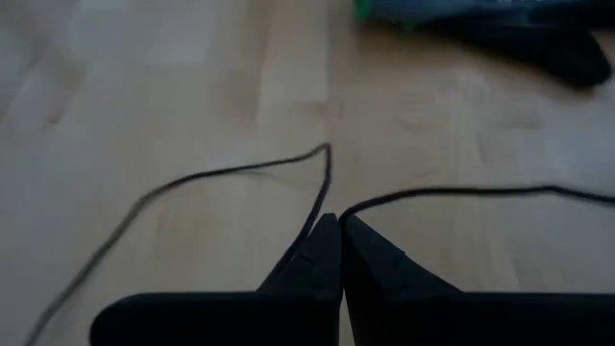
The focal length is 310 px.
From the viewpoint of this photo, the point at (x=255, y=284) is 14.6 centimeters away.
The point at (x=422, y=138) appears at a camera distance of 18.3 centimeters.
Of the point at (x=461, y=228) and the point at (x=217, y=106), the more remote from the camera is the point at (x=217, y=106).
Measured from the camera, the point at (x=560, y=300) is 3.5 centimeters away.
